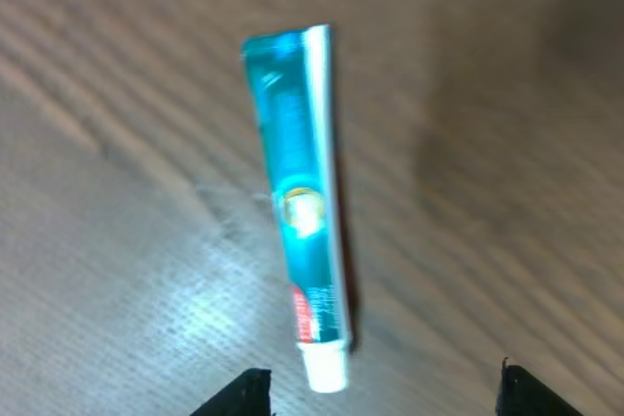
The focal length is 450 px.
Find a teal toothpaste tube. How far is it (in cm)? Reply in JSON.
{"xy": [286, 56], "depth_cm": 17.0}
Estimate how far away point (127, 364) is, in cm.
20.3
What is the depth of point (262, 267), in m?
0.194
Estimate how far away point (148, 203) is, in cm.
18.9
